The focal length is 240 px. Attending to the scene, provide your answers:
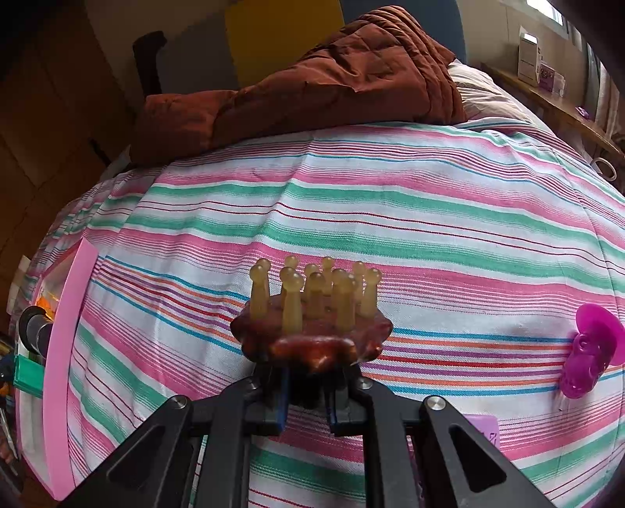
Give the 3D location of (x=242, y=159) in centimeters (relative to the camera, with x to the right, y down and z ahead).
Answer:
(-7.0, -12.3, 23.3)

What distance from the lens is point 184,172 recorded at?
25.0 centimetres

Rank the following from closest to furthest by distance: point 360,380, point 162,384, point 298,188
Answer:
point 360,380 → point 162,384 → point 298,188

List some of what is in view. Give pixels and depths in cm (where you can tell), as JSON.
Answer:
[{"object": "pink box", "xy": [66, 351]}, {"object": "brown massage brush", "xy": [312, 332], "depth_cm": 7.5}, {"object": "purple toy", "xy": [590, 348]}]

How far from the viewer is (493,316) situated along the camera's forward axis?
105 mm

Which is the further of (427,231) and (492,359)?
(427,231)

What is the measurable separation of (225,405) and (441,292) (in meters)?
0.12

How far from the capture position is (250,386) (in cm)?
7.8

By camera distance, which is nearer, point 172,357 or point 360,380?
point 360,380

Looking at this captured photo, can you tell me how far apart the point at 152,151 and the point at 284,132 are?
0.667ft

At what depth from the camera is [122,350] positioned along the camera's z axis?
135mm

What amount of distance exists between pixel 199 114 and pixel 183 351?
0.28 m

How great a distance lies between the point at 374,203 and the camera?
16.3 cm

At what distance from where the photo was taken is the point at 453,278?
12.3 centimetres

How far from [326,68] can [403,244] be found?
0.24m

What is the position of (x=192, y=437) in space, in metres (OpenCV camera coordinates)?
(-0.039, 0.056, 0.060)

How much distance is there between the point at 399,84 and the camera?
194 mm

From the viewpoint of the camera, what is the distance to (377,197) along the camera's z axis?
0.17 metres
